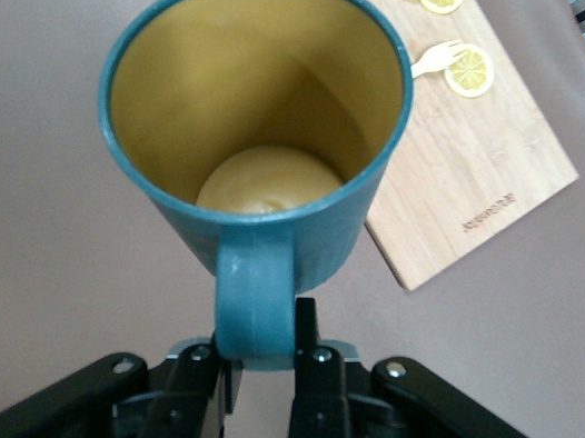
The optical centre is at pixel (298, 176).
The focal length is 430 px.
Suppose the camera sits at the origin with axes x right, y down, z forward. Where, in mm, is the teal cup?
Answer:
(-18, -35, 183)
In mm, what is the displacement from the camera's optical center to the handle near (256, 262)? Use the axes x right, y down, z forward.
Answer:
(-10, 21, 105)
